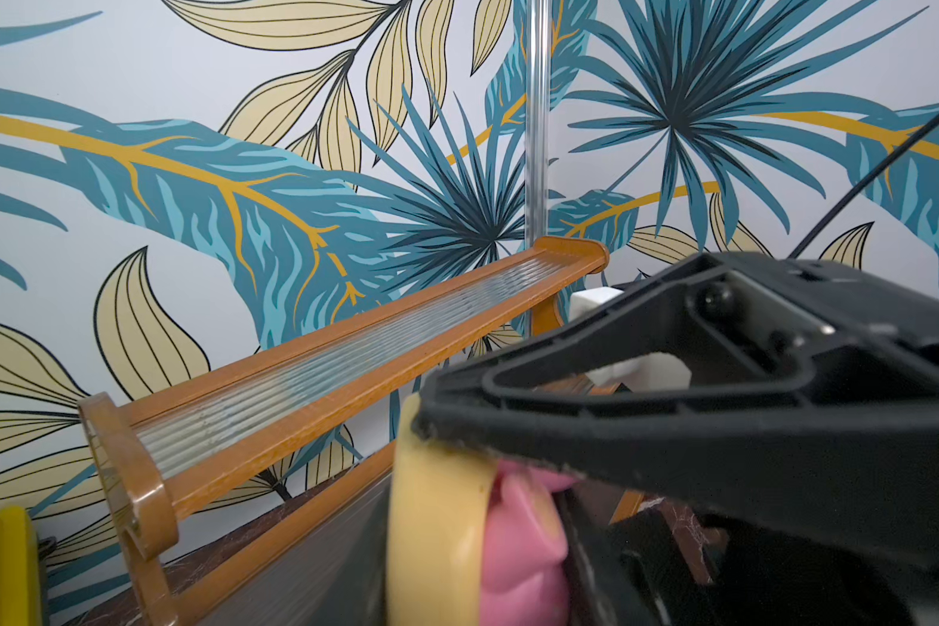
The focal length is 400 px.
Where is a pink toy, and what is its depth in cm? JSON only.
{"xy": [523, 549], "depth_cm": 6.8}
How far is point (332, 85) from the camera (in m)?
0.53
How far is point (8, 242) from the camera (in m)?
0.36
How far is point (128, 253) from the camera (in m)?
0.41
